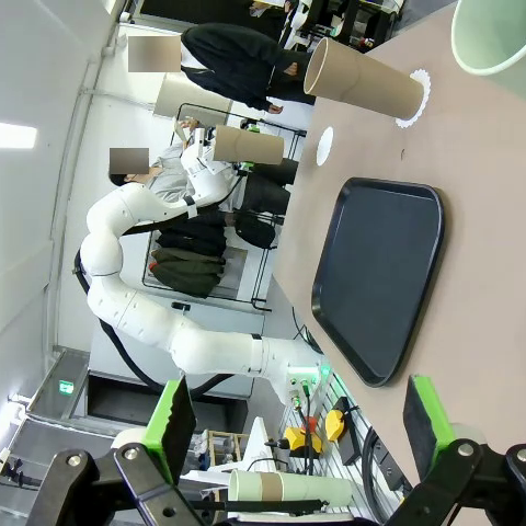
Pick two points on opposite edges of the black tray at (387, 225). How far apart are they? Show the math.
Real size ~ 26.3 cm
Edge pixels: (349, 363), (399, 183)
Size in the image = sqrt((399 - 349)**2 + (363 - 183)**2) = 187 px
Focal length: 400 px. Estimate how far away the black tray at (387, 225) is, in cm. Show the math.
Depth = focal length * real size / size in the image = 400 * 26.3 / 187 = 56.3 cm
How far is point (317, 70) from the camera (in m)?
0.526
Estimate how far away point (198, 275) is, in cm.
423.5
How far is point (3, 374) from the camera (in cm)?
292.6
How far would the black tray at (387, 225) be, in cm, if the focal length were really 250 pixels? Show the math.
Depth = focal length * real size / size in the image = 250 * 26.3 / 187 = 35.2 cm
